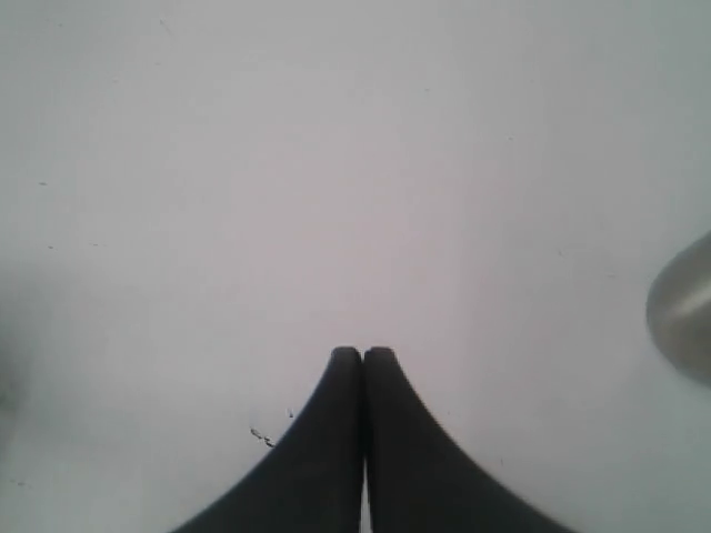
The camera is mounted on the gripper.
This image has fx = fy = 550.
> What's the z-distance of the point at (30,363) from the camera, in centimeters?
The point at (30,363) sits about 28.7cm away.
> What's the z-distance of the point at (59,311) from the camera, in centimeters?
The point at (59,311) sits about 30.3cm away.
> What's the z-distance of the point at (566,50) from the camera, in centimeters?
The point at (566,50) sits about 42.1cm away.
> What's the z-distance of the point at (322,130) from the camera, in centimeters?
The point at (322,130) sits about 37.4cm away.
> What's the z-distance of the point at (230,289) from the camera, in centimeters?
The point at (230,289) sits about 31.1cm away.
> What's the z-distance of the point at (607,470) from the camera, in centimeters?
The point at (607,470) sits about 26.4cm away.
